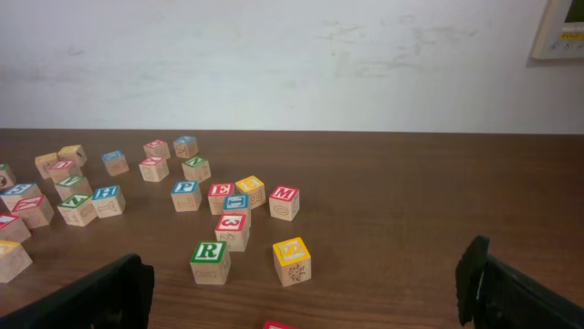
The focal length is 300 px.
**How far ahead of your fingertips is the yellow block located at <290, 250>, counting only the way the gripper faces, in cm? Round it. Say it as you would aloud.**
sixteen centimetres

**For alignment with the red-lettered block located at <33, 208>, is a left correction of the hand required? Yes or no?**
yes

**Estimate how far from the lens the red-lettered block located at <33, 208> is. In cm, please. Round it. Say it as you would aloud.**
thirty-eight centimetres

